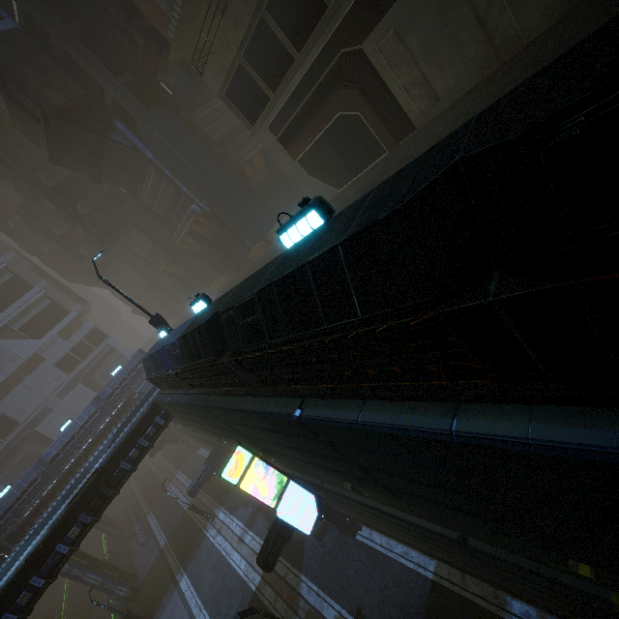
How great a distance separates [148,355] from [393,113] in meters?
16.5

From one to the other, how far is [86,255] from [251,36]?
3775 cm

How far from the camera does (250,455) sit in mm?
11742

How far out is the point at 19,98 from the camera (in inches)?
853

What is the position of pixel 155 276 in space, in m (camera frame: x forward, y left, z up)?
(40.59, 20.23, 4.38)

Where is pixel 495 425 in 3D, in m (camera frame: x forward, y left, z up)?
(3.12, -1.88, -1.17)

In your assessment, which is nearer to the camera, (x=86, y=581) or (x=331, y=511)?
(x=331, y=511)

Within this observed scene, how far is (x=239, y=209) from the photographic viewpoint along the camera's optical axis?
25.7 meters

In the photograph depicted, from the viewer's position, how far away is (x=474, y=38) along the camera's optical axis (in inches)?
464

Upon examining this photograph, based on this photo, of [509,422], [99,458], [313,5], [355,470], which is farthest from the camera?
[99,458]

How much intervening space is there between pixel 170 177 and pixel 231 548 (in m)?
29.3

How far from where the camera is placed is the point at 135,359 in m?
31.2

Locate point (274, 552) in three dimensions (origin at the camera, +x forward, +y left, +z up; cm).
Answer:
(1382, 158, -1086)

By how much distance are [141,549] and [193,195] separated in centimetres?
3678

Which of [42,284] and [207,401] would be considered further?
[42,284]

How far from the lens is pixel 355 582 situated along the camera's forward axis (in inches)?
591

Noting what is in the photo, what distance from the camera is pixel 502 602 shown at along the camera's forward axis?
10984 mm

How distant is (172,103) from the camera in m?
24.0

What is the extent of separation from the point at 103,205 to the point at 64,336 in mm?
29977

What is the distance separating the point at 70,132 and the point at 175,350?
23.7 m

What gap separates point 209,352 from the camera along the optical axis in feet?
25.8

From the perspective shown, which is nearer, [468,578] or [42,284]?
[468,578]

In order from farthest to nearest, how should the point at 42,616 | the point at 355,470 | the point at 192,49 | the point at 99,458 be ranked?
the point at 42,616
the point at 192,49
the point at 99,458
the point at 355,470
